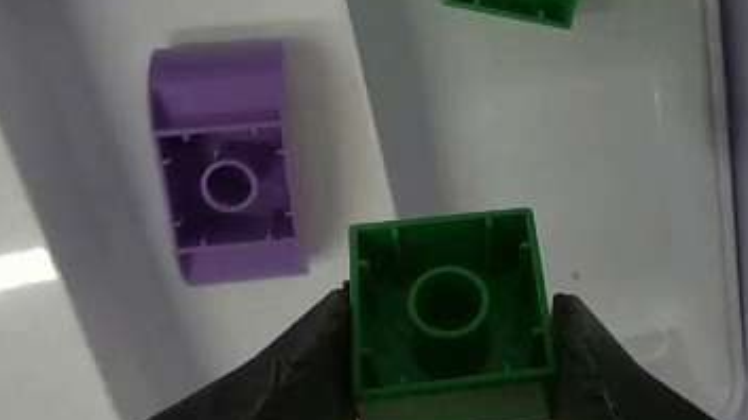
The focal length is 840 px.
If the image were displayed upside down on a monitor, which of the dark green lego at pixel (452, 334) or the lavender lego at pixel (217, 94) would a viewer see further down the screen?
the lavender lego
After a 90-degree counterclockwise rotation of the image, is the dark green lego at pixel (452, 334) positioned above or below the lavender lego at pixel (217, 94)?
above
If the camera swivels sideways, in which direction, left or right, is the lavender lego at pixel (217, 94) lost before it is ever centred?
right
